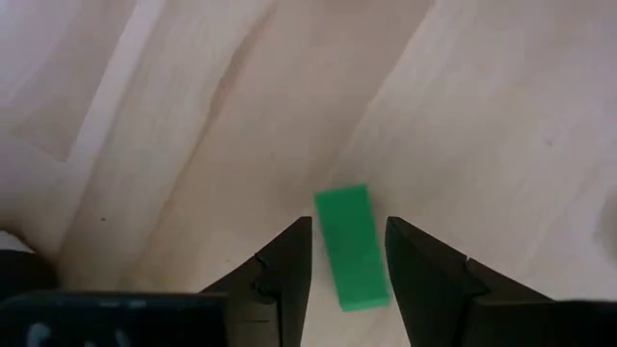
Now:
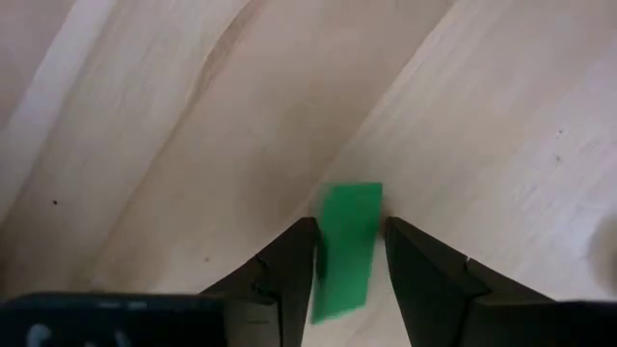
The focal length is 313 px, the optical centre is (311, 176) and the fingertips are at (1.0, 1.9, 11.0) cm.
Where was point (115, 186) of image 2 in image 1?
[149, 202]
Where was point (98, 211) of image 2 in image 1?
[137, 222]
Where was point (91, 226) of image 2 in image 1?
[132, 236]
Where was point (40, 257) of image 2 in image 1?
[93, 266]
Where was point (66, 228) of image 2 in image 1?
[112, 240]
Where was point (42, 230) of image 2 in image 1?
[94, 243]
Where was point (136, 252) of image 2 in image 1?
[171, 257]
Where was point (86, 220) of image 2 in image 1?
[128, 231]
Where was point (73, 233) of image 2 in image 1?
[118, 244]
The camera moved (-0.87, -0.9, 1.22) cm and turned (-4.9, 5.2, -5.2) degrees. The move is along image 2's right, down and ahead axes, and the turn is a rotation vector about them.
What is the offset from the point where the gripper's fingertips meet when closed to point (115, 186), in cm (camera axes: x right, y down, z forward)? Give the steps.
In image 1: (149, 202)
Lens distortion: small
With the camera's turn undone = (149, 202) rotated by (4.9, -5.2, 5.2) degrees = (111, 159)
Parallax in y = 159 − 186 = -27 px
Pixels from centre = 159 − 176 = -17 px
Depth = (focal length × move down − pixels from centre × move ahead) ÷ parallax = (313 × (-0.9) − (-17) × 1.22) ÷ (-27) = (-281.7 − (-20.74)) ÷ (-27) = -260.96 ÷ (-27) = 9.7 cm
Right of the camera = (x − centre x) × depth ÷ focal length = (115 − 311) × 9.7 ÷ 313 = -6.1 cm
Down from the camera = (y − centre y) × depth ÷ focal length = (186 − 176) × 9.7 ÷ 313 = 0.3 cm
Offset = (right, down, depth) − fingertips = (-6.1, 0.3, 9.7) − (1.0, 1.9, 11.0) = (-7.1, -1.6, -1.3) cm
If I closed now, would that point be between the fingertips? no
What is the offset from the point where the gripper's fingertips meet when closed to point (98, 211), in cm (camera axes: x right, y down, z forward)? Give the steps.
In image 1: (137, 222)
Lens distortion: small
With the camera's turn undone = (137, 222) rotated by (4.9, -5.2, 5.2) degrees = (97, 179)
Parallax in y = 179 − 211 = -32 px
Pixels from centre = 179 − 176 = 3 px
Depth = (focal length × move down − pixels from centre × move ahead) ÷ parallax = (313 × (-0.9) − 3 × 1.22) ÷ (-32) = (-281.7 − 3.66) ÷ (-32) = -285.36 ÷ (-32) = 8.9 cm
Right of the camera = (x − centre x) × depth ÷ focal length = (98 − 311) × 8.9 ÷ 313 = -6.1 cm
Down from the camera = (y − centre y) × depth ÷ focal length = (211 − 176) × 8.9 ÷ 313 = 1.0 cm
Offset = (right, down, depth) − fingertips = (-6.1, 1.0, 8.9) − (1.0, 1.9, 11.0) = (-7.1, -0.9, -2.1) cm
If I closed now, would that point be between the fingertips? no
